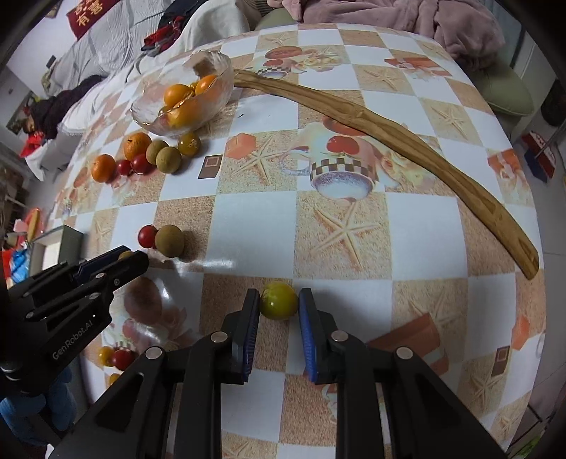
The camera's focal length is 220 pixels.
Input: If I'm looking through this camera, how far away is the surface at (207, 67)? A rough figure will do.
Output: 0.21m
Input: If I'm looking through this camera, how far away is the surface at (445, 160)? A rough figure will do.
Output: 0.13m
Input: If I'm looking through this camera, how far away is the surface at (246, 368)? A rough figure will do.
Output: 0.07m
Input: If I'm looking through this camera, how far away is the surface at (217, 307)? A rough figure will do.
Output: 0.14m
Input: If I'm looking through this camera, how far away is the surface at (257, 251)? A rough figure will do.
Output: 0.15m
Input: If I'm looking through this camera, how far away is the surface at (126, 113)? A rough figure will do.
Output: 0.27m
